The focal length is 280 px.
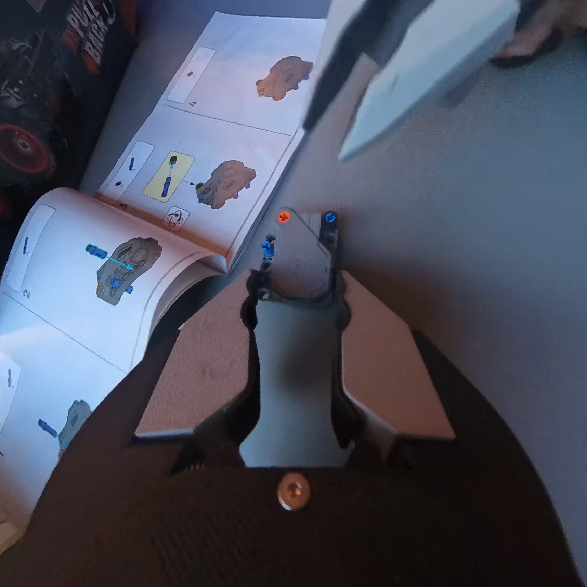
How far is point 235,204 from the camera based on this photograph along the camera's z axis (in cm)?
17.8

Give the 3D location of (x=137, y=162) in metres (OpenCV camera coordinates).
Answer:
(-0.115, -0.096, 0.207)

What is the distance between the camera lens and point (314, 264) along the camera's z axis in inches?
5.35

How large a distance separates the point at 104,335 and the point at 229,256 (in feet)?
0.247

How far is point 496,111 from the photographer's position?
16.1 centimetres

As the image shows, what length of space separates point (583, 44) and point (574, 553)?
259 mm

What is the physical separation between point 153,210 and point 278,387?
0.472ft

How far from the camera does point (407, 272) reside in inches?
5.81

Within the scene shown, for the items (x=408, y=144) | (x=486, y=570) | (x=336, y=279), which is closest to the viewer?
(x=486, y=570)

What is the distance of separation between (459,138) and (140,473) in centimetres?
20.9

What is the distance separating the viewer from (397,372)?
77mm

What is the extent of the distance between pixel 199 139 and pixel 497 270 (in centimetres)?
20.8

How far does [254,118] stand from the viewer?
0.197m

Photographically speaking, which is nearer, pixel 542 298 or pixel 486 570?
pixel 486 570

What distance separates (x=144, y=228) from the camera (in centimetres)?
15.6

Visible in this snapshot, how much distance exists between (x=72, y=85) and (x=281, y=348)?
9.47 inches

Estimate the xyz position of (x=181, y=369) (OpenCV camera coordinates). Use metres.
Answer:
(-0.032, 0.022, 0.078)

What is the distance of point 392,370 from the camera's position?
0.077 meters

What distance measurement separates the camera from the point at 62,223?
0.529 ft

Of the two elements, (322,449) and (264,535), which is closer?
(264,535)

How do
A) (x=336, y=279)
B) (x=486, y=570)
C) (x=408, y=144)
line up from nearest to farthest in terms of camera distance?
(x=486, y=570), (x=336, y=279), (x=408, y=144)

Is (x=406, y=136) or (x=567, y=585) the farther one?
(x=406, y=136)

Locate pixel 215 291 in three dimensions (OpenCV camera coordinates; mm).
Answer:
(-47, -1, 168)
